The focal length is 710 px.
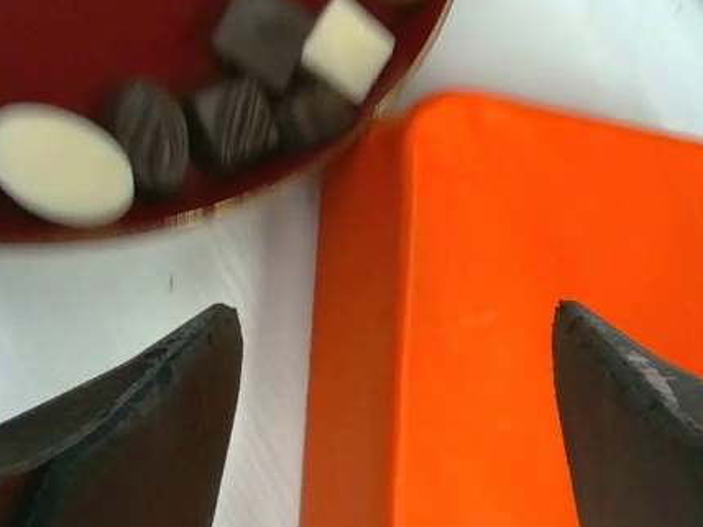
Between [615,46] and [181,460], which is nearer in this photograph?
[181,460]

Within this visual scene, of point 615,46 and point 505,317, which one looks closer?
point 505,317

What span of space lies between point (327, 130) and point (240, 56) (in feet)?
0.12

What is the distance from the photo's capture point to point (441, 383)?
0.21 metres

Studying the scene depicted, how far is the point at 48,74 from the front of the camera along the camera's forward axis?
0.21 metres

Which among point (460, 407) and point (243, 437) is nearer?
point (460, 407)

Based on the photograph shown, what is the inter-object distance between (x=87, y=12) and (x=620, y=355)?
187 millimetres

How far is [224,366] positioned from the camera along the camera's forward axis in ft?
0.45

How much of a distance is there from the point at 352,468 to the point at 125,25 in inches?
6.06

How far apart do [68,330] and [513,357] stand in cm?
13.5

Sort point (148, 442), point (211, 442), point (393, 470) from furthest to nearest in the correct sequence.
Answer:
1. point (393, 470)
2. point (211, 442)
3. point (148, 442)

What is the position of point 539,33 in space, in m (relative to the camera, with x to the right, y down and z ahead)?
(0.084, -0.102, 0.305)

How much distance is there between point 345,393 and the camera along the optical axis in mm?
227

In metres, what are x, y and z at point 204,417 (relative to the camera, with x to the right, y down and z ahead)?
(-0.024, 0.026, 0.123)

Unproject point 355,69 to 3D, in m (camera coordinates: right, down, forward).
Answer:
(0.002, -0.066, 0.240)

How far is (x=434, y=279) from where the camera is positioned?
0.21 m

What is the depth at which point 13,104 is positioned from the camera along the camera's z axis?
20.9 centimetres

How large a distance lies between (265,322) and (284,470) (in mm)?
52

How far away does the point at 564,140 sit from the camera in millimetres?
230

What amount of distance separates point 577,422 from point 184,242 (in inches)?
5.87

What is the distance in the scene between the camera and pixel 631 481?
0.10 metres

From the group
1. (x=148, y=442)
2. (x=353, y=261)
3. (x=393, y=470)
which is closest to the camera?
(x=148, y=442)

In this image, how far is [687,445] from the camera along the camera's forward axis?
78 millimetres
